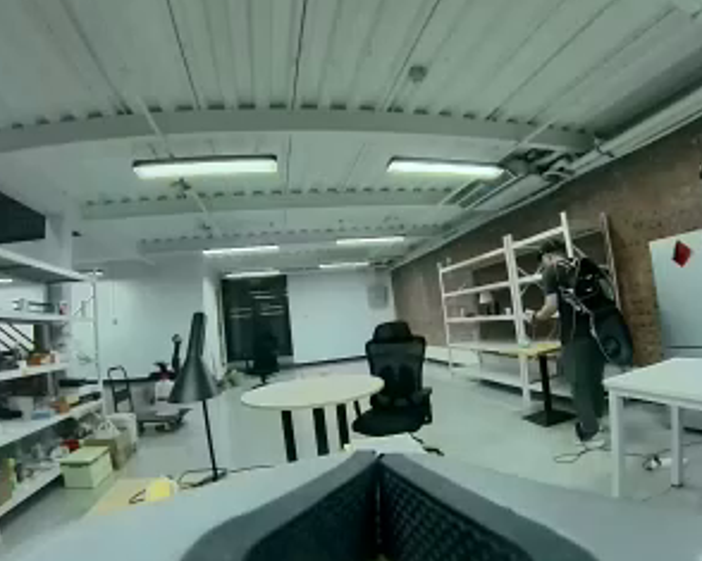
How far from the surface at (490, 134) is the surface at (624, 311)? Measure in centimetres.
221.2 centimetres
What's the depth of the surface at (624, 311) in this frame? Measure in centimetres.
305.7 centimetres
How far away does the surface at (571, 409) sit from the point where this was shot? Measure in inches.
119.5 inches
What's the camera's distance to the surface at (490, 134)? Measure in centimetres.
286.8 centimetres
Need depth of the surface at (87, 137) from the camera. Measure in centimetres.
217.9 centimetres
